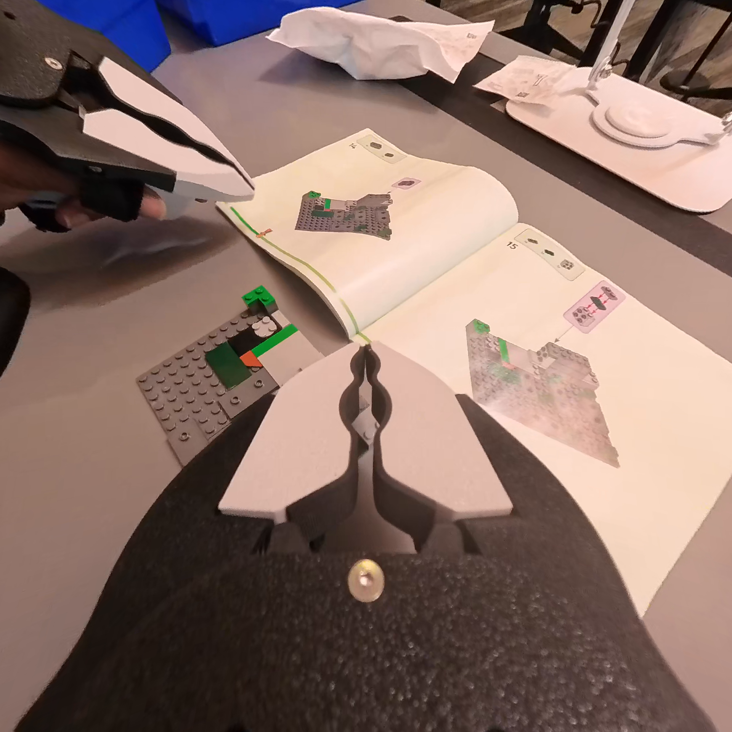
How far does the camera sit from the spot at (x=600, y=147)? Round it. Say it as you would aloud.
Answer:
Thirty centimetres.
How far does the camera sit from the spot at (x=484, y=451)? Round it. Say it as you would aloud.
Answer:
Eight centimetres.
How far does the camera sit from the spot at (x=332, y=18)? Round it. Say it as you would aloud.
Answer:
Thirty-one centimetres.
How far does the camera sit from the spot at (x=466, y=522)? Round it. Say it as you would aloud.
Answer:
Six centimetres.
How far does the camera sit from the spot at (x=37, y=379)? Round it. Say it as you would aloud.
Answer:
Nineteen centimetres.
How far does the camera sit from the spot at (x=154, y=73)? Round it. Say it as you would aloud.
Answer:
Thirty-eight centimetres.
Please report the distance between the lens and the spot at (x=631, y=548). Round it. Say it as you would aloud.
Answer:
Fifteen centimetres.
